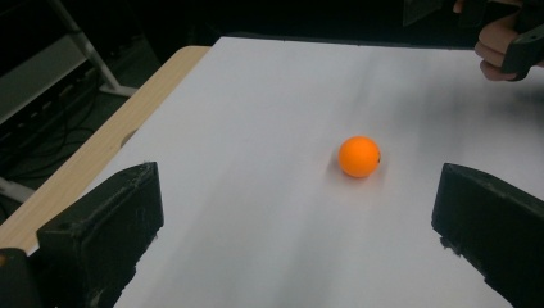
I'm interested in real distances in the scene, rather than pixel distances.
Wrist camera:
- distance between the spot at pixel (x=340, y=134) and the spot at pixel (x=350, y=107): 0.05 meters
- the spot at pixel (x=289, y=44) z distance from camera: 0.46 meters
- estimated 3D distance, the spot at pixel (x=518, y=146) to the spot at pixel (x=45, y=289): 0.37 meters
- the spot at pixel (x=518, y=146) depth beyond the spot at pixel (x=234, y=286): 0.04 meters
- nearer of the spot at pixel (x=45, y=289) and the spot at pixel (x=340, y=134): the spot at pixel (x=45, y=289)
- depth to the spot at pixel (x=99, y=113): 1.59 meters
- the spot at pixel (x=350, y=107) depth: 0.35 meters
